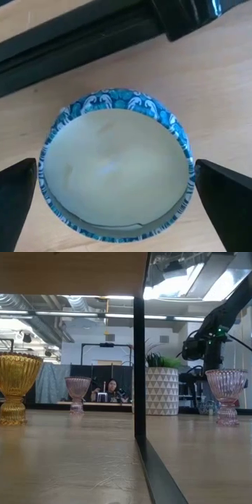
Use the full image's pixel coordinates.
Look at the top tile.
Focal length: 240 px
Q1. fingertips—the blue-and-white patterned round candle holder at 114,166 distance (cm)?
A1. 1.6 cm

